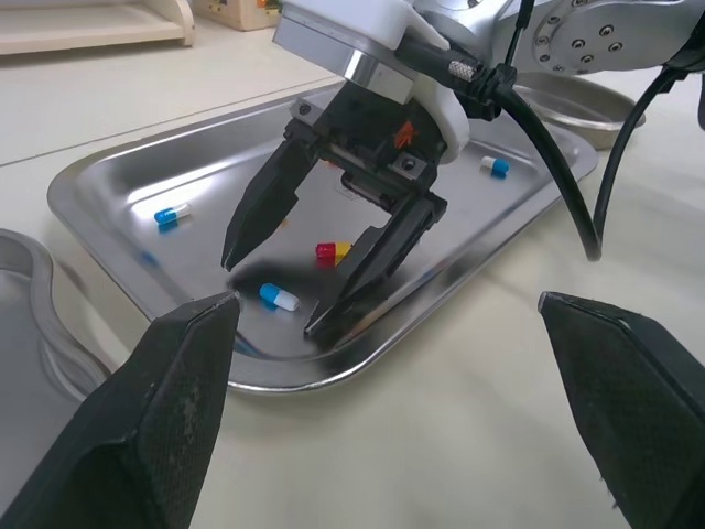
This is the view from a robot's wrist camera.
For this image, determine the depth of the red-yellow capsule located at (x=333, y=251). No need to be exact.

23 cm

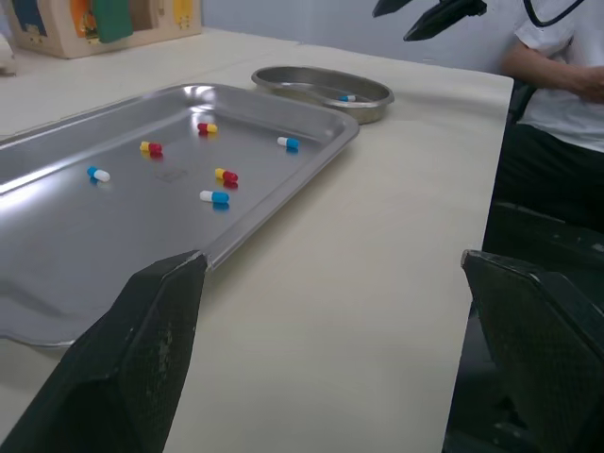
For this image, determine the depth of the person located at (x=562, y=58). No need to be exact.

103 cm

